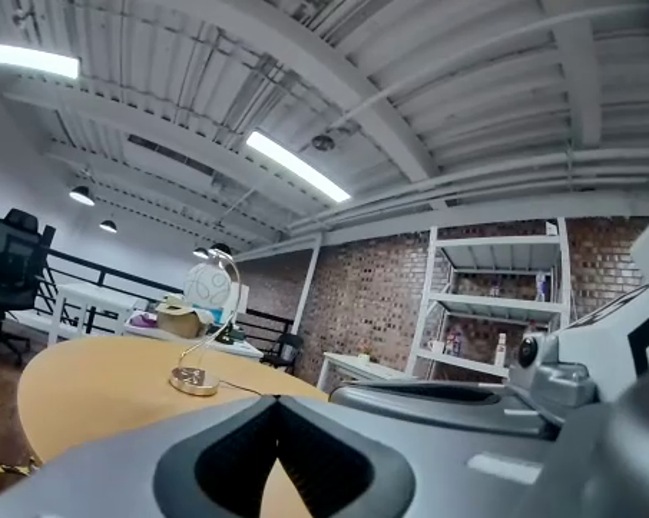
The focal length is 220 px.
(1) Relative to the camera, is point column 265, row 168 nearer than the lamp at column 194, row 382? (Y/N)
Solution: N
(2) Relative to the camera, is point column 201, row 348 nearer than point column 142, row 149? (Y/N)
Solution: Y
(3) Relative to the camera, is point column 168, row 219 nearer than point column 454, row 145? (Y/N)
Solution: N
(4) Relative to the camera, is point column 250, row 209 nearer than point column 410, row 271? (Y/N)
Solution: N
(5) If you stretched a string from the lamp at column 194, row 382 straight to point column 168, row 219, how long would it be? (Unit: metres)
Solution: ~5.23 m
